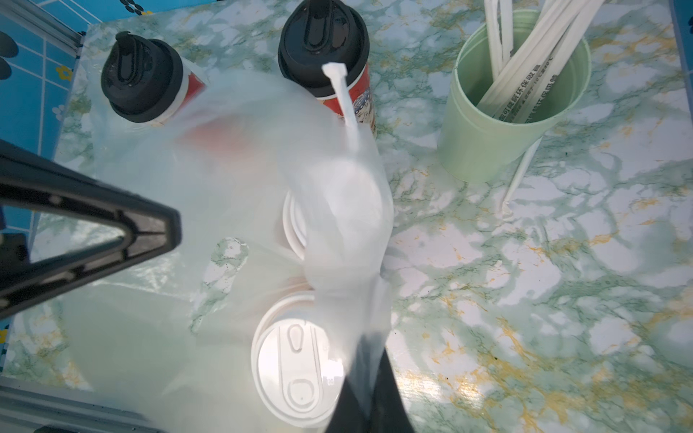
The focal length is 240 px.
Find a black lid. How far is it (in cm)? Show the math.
Pixel: (323, 33)
Opposite edges: (286, 22), (361, 69)
Size in pixels = √((361 − 286)² + (69 − 22)²) = 89 px
Actual size ≈ 8.2 cm
Depth = focal length × actual size / size in pixels = 240 × 8.2 / 89 = 22.1 cm
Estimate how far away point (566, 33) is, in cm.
20.3
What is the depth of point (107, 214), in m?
0.091
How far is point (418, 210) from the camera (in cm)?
35.3
